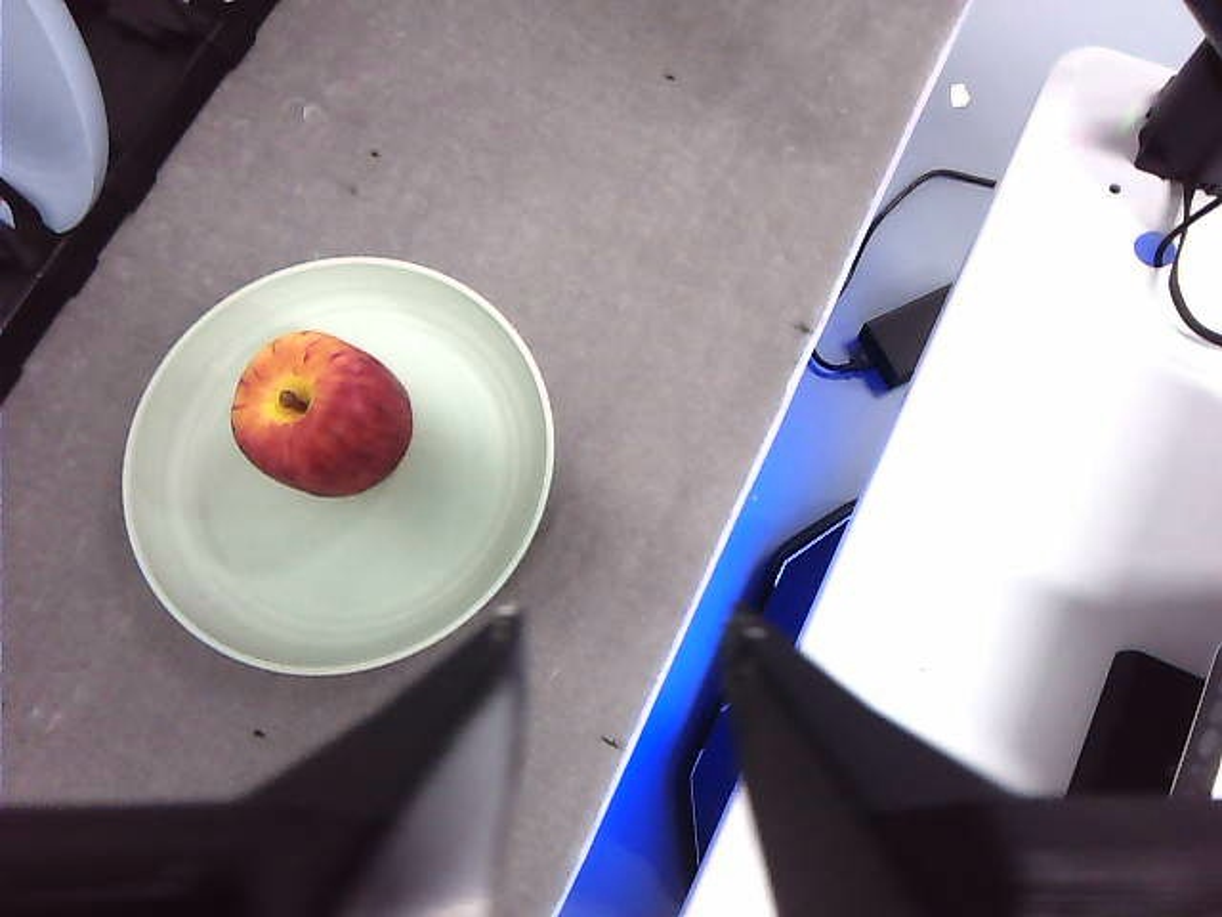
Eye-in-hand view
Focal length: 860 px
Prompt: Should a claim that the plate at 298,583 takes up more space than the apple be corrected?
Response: no

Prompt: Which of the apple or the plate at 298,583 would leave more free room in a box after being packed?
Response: the apple

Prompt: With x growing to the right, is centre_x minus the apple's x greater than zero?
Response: yes

